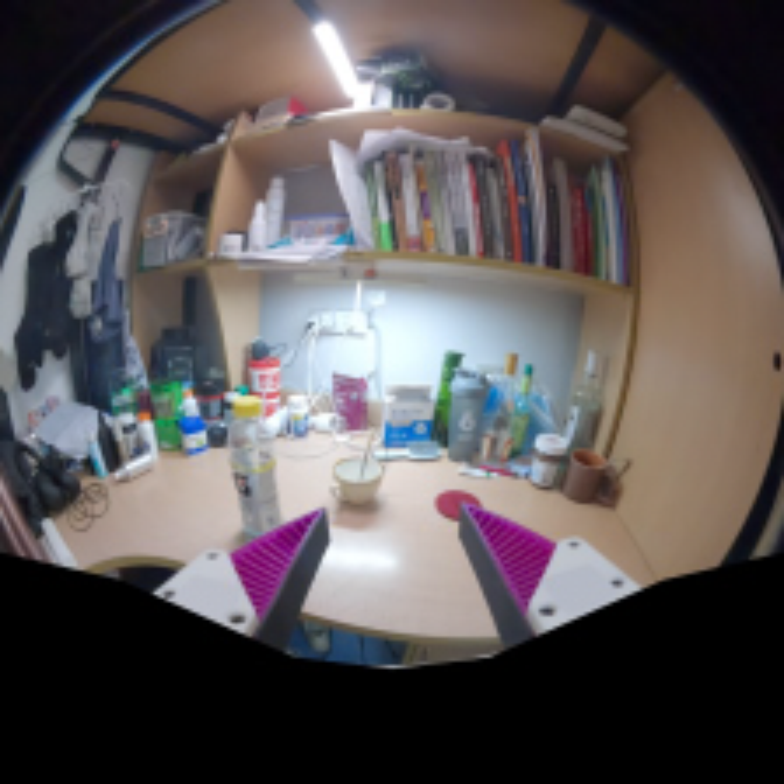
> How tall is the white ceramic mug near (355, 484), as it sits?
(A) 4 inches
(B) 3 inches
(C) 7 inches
(B)
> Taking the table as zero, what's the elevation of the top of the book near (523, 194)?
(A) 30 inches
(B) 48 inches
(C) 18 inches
(A)
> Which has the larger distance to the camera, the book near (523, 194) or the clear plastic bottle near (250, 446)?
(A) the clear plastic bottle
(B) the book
(B)
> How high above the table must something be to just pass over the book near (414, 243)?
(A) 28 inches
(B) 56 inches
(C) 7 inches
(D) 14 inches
(A)
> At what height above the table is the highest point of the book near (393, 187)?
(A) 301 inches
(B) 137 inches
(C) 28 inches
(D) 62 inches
(C)
